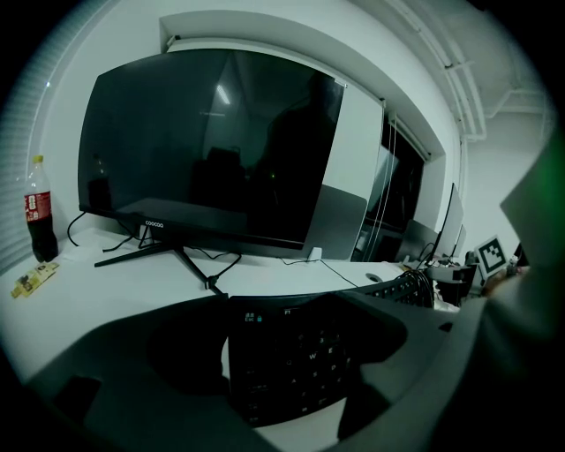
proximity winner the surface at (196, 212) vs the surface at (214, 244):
surface at (196, 212)
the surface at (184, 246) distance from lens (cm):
34.3
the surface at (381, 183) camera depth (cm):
83.6
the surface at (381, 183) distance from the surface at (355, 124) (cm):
51.3
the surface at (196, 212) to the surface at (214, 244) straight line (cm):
16.9
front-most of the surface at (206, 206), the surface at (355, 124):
surface at (206, 206)
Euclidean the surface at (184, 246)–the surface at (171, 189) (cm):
21.9
